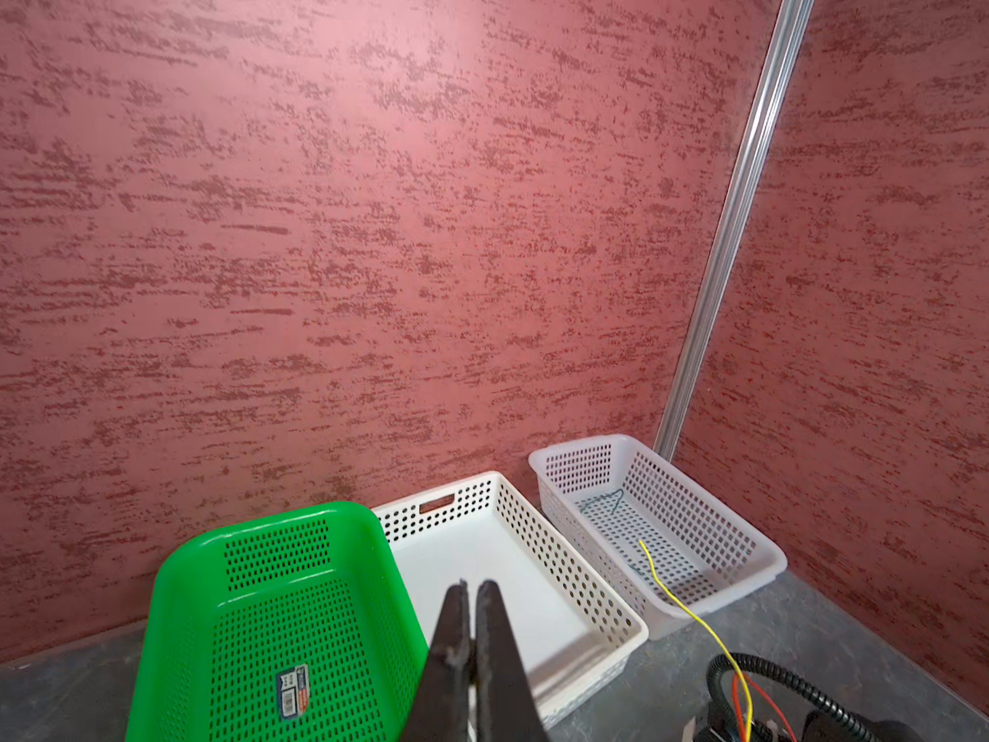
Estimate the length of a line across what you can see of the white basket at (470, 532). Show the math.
True size ≈ 35.2 cm
Opposite edges: (407, 497), (595, 691)
Size in pixels = √((595 − 407)² + (691 − 497)²) = 270 px
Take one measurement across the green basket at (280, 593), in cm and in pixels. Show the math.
True size ≈ 27.9 cm
Opposite edges: (148, 623), (417, 621)
Size in pixels = √((417 − 148)² + (623 − 621)²) = 269 px
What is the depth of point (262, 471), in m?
0.560
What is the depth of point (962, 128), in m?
0.563
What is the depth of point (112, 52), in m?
0.354
